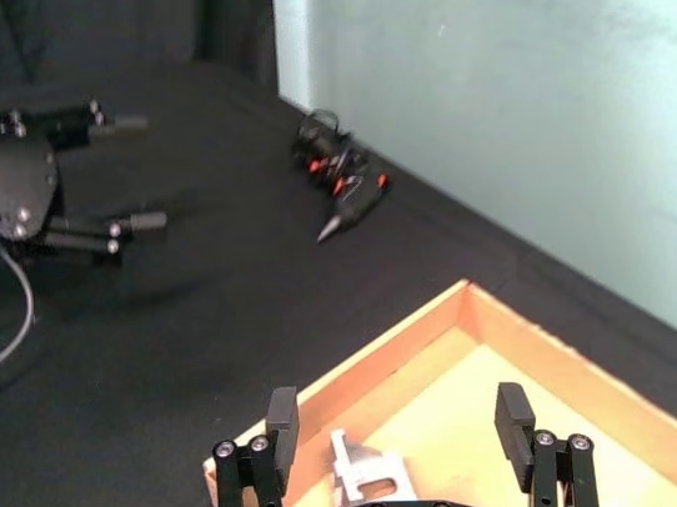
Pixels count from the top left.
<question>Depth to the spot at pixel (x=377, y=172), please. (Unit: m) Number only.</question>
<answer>0.476</answer>
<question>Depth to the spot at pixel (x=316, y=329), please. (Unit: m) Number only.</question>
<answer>0.347</answer>
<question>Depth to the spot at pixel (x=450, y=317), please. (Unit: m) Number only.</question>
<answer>0.344</answer>
